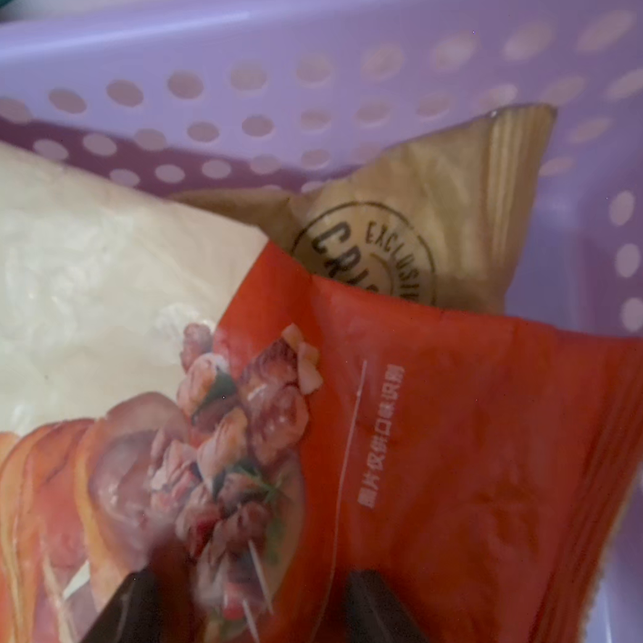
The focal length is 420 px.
You point straight at the cream-orange Cassava Chips bag seen at (20, 374) after moving 6.4 cm left and 3.7 cm up.
The approach-axis offset between the TCP and the cream-orange Cassava Chips bag seen at (20, 374) is 3.2 cm.
